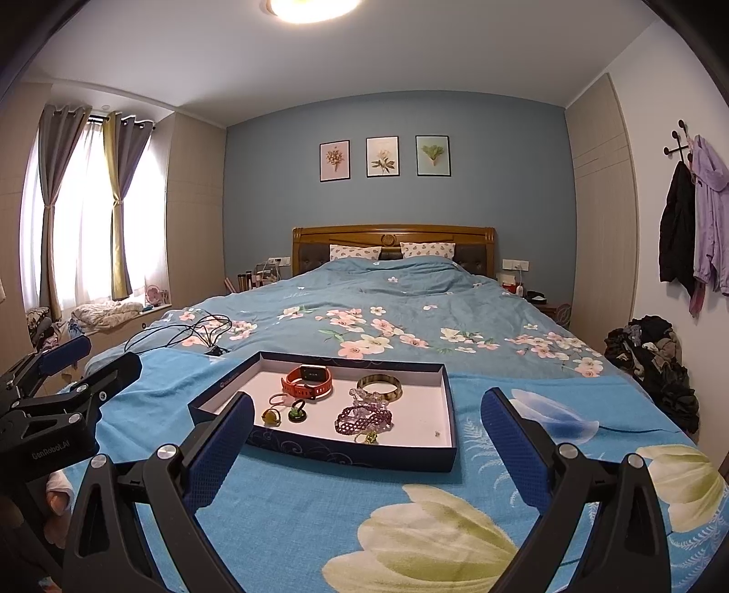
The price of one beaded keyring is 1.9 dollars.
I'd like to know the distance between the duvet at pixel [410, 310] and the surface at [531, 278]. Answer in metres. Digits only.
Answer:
1.69
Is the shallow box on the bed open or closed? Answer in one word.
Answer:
Open
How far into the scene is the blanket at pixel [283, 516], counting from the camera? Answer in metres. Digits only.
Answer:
0.18
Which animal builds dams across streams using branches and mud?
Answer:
The beaver
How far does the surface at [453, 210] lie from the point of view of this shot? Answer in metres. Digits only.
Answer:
2.20
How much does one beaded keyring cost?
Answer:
1.9 dollars
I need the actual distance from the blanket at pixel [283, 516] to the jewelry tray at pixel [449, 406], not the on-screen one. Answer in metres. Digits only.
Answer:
0.21
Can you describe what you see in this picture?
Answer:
I see a bedroom with a large bed covered in blue floral bedding, and on it a shallow dark box holding bracelets, a red wristband and other small trinkets, with black gripper jaws in the foreground.
